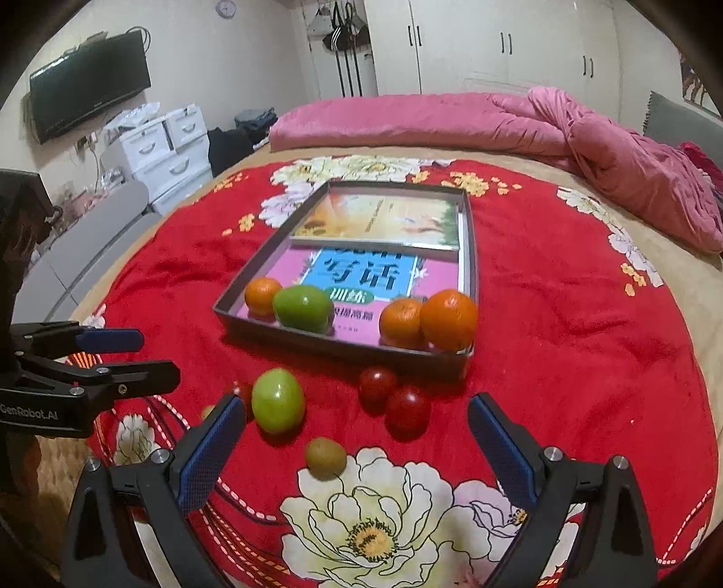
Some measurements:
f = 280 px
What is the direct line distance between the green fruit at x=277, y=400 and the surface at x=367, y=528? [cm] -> 10.5 cm
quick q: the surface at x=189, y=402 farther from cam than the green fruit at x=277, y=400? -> yes
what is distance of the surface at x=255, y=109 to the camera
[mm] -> 1755 mm
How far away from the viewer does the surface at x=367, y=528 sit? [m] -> 0.135 m
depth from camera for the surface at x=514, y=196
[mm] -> 367 mm
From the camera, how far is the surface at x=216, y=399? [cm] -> 20.8 cm
